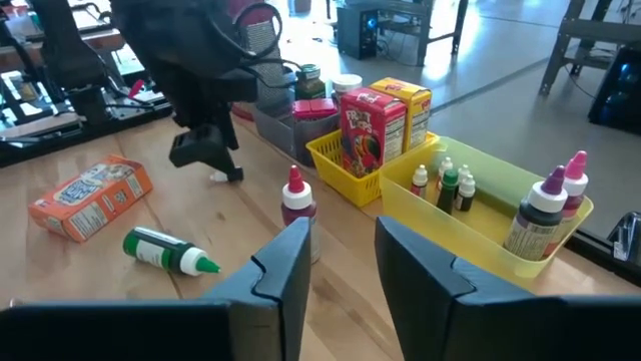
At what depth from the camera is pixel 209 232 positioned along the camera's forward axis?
15.89 inches

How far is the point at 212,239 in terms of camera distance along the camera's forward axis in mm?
394

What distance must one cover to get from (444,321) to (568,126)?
8.956 ft

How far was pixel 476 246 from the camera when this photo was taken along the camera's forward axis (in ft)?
0.974

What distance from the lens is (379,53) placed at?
3.681m

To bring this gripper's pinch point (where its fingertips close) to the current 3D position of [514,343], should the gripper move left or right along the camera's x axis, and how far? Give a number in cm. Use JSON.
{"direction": "right", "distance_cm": 1.7}

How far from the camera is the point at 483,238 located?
28.5 cm

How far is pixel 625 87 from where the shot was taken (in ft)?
6.519

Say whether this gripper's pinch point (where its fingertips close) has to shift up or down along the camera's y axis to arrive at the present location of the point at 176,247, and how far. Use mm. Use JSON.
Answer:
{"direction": "down", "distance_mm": 54}

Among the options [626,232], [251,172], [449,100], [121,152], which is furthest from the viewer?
[449,100]

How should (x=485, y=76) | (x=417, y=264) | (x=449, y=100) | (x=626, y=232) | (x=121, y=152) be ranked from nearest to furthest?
(x=417, y=264) → (x=626, y=232) → (x=121, y=152) → (x=449, y=100) → (x=485, y=76)

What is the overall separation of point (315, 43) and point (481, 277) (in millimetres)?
4482

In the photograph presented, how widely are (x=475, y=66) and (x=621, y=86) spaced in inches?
53.47

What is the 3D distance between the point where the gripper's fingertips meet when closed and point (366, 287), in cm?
24.1

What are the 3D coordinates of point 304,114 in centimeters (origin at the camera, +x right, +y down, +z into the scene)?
(-1.9, -9.1, 46.7)

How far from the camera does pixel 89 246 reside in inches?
15.60

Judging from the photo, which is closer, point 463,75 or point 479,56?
point 463,75

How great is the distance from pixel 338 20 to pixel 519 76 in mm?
1914

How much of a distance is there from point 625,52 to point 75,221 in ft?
9.099

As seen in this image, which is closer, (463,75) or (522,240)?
(522,240)

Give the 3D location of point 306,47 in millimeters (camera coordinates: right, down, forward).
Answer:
(-142, -1661, 4124)

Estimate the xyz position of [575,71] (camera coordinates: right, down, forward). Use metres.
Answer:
(2.209, -0.917, 2.761)

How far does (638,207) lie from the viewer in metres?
1.550

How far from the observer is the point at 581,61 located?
7.904 feet

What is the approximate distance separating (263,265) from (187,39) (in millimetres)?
267

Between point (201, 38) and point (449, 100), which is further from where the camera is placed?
point (449, 100)

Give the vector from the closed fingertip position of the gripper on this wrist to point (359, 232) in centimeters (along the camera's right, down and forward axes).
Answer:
(3.8, 4.5, 28.0)
